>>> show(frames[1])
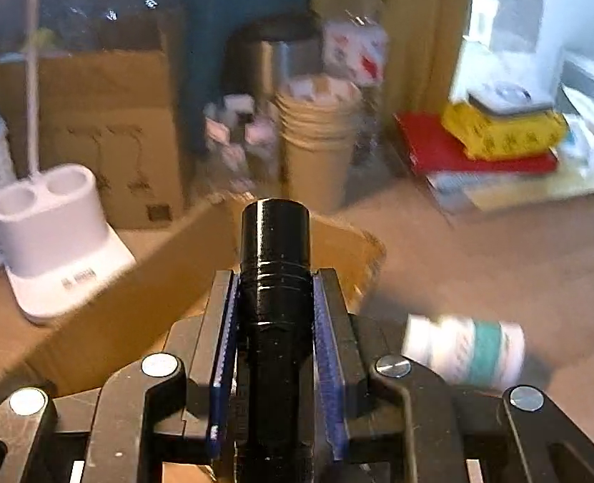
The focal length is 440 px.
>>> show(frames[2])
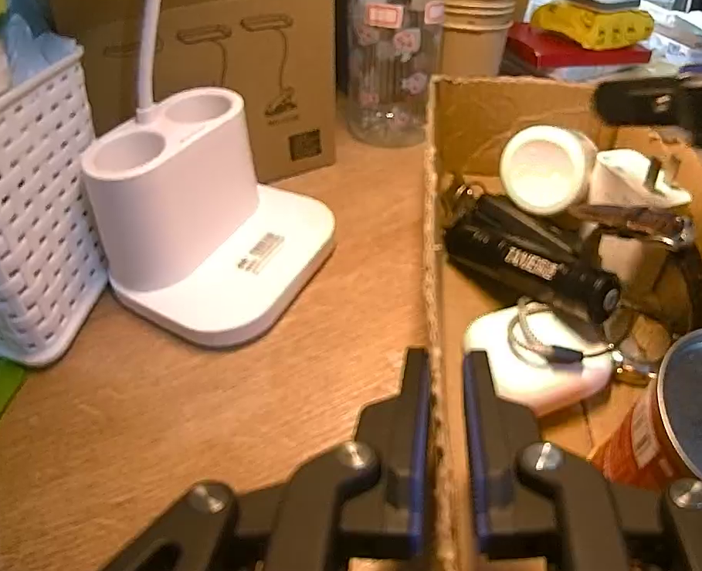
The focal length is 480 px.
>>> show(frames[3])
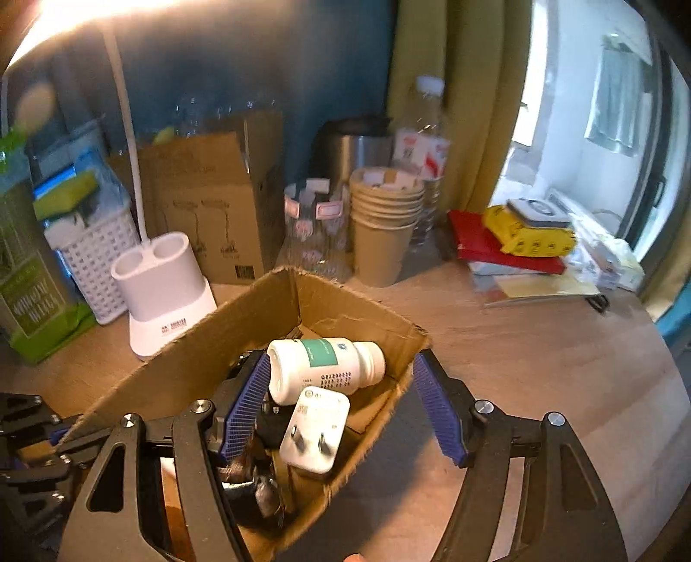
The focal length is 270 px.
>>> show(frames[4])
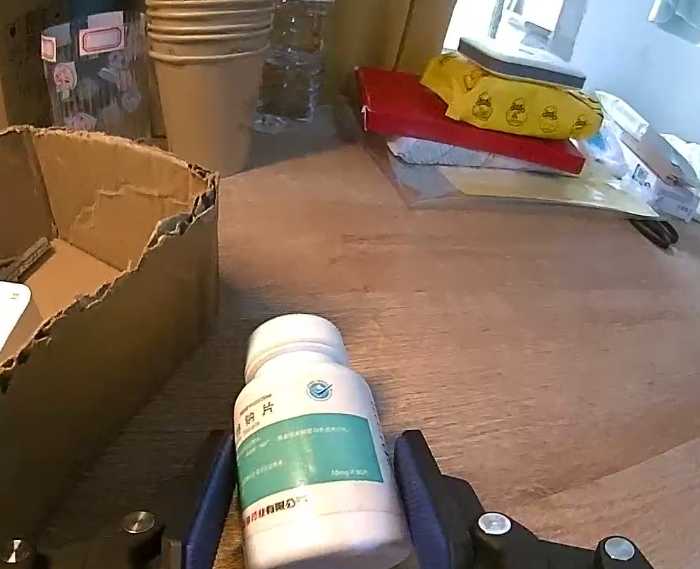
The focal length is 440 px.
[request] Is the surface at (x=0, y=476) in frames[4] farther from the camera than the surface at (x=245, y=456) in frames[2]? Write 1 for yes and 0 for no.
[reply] 0
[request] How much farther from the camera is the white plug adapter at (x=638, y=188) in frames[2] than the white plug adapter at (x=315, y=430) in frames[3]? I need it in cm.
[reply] 4.8
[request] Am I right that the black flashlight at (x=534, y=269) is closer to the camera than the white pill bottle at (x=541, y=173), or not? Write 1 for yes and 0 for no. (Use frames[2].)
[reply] 1
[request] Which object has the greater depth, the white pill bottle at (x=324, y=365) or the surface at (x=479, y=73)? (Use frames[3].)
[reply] surface at (x=479, y=73)
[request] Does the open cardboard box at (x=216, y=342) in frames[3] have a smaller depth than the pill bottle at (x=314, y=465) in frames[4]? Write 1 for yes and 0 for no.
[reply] 0
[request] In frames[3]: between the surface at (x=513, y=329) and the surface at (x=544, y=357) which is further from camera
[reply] surface at (x=513, y=329)
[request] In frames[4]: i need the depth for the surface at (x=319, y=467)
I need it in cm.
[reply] 9.2
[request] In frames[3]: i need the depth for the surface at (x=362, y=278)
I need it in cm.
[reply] 29.6
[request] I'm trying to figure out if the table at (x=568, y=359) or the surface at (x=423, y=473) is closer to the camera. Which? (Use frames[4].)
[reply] surface at (x=423, y=473)
